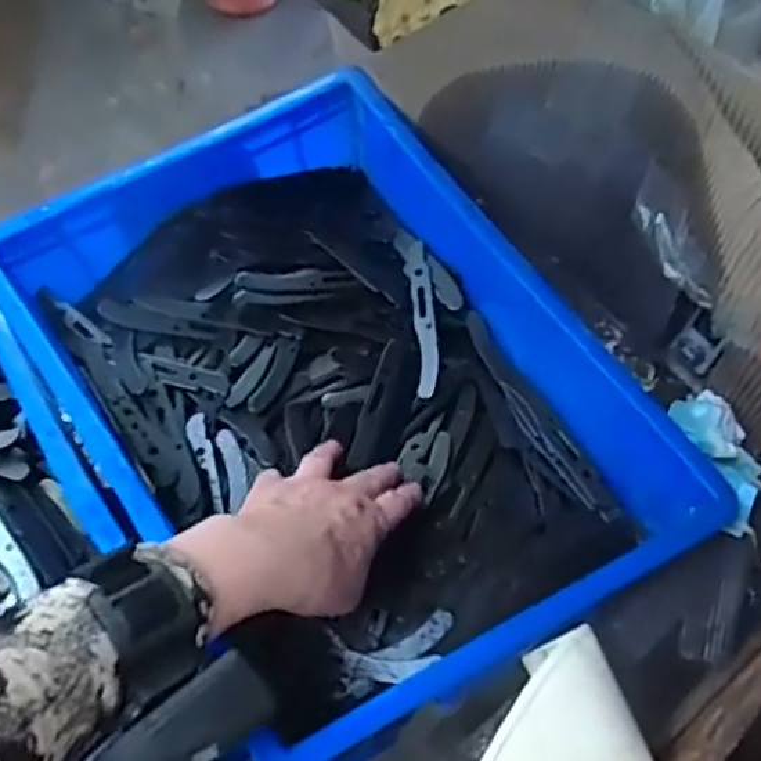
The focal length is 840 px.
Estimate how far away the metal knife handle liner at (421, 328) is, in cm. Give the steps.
Opposite edges: (414, 240), (430, 397)
Real size ≈ 11.7 cm
Size in pixels = √((430 - 414)² + (397 - 240)²) = 158 px
Distance from the camera = focal length · real size / size in pixels = 840 · 11.7 / 158 = 62.2 cm
